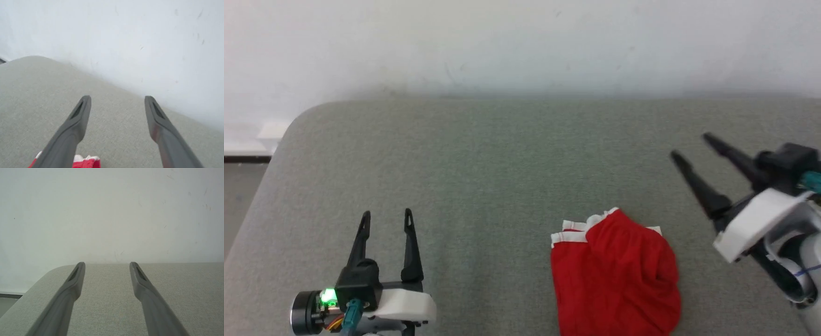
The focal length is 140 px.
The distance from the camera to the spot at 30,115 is 34.6 cm.
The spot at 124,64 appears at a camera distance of 57.8 cm.
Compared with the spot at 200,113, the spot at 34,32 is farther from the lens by 30.6 cm.
